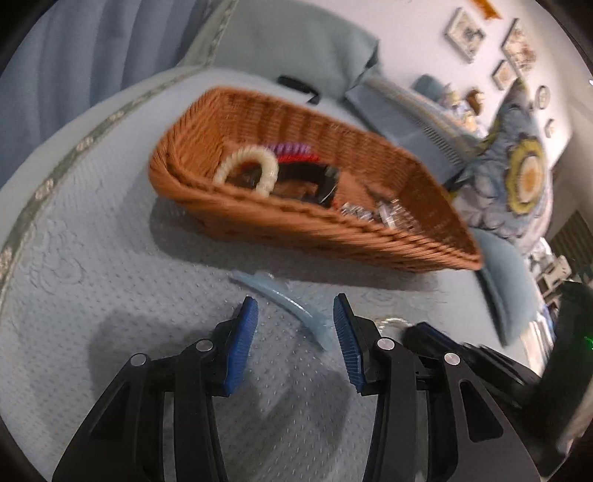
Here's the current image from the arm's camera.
Between pixel <429, 301> and pixel <289, 366>, how far is it, in m? Roughly is fine. A straight line from pixel <289, 366> to pixel <429, 301> would be 0.16 metres long.
need distance pixel <148, 110> to pixel <262, 403>
Measure in m. Roughly is fine. distance from pixel <148, 110> to pixel <262, 403> is roughly 0.38 metres
distance pixel <285, 253> and pixel <414, 314>
Measure in m. Roughly is fine. The estimated distance from pixel <414, 314> to pixel <285, 253> is 0.13 metres.
